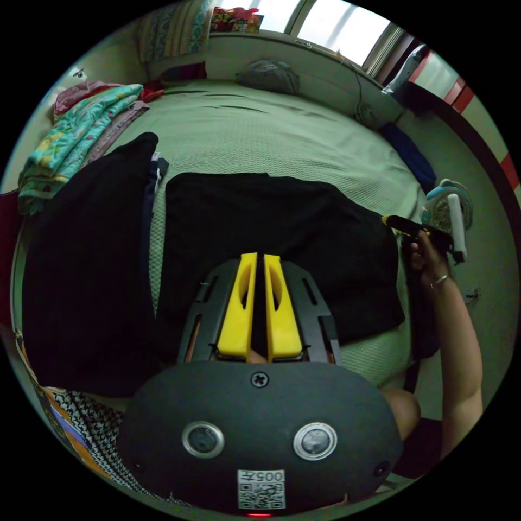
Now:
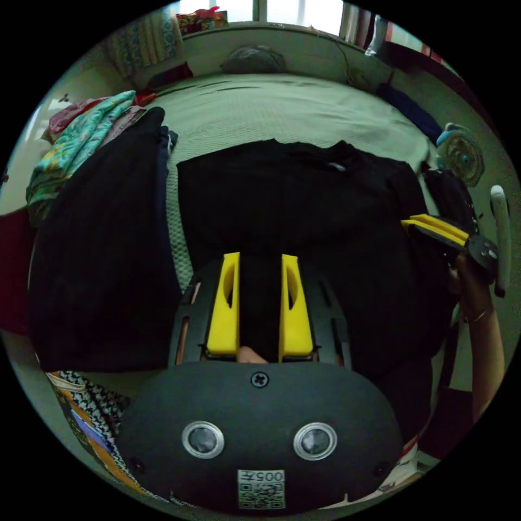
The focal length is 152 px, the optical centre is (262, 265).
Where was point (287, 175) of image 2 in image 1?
[264, 244]
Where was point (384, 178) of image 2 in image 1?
[358, 247]
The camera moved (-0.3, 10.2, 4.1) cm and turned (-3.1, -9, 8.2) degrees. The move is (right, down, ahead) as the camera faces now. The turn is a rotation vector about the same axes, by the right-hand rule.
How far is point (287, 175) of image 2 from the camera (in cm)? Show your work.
In image 1: (264, 244)
Lens distortion: too large to triangulate
Depth by eye ≈ 24.4 cm
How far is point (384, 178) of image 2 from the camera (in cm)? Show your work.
In image 1: (358, 247)
Lens distortion: too large to triangulate
Depth by eye ≈ 25.2 cm
